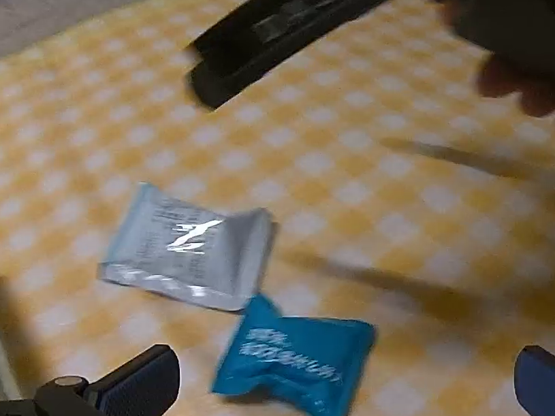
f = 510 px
need width of the silvery pale-blue foil packet
Use cm.
Answer:
5.4
What's the as-the-crow-flies distance from the silvery pale-blue foil packet at (186,250) to the yellow-and-white checked cloth at (519,225), in cm?
Answer:
20.1
